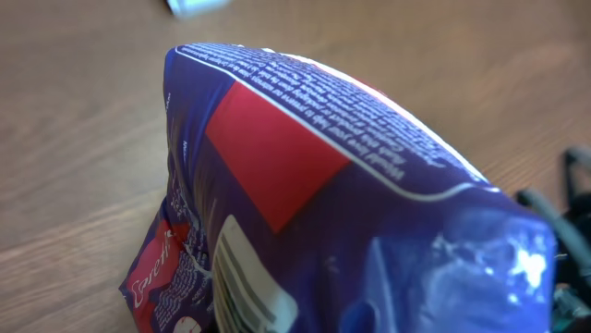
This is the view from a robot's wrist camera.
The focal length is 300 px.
Operator: what is distance between the point at (334, 22) and the point at (147, 144)
Measure in metres. Round it. Answer in a sentence.
Robot: The direct distance between the point at (334, 22) and the point at (147, 144) works out to 0.33 m.
Operator: Distance between the point at (73, 285) and the point at (139, 110) please
Measure in metres. Round it. Answer in a sentence.
Robot: In the real scene, the point at (73, 285) and the point at (139, 110) are separated by 0.21 m, point to point.
Operator: What depth would a depth sensor at the camera report for the point at (542, 114)? Measure in metres. Round it. Answer in a sentence.
Robot: Relative to the camera, the point at (542, 114) sits at a depth of 0.60 m.
Operator: Looking at this photo, what's the depth of the point at (334, 22)? Measure in metres. Round it. Answer in a sentence.
Robot: From the viewpoint of this photo, the point at (334, 22) is 0.47 m away.
Operator: Quick one: depth of the point at (145, 91)? Measure in metres. Round it. Answer in a sentence.
Robot: The distance between the lens and the point at (145, 91) is 0.37 m.
Operator: Which one's nearer, the point at (472, 140) or the point at (139, 110)? Answer in a sentence.
Robot: Between the point at (472, 140) and the point at (139, 110), the one more in the foreground is the point at (139, 110).
Operator: I want to know how far the point at (147, 144) is from the camera. Measure in metres. Round it. Answer in a sentence.
Robot: The camera is separated from the point at (147, 144) by 0.36 m.
Operator: Determine whether the point at (73, 285) is positioned at a distance of less than 0.56 m from the camera.
Robot: yep
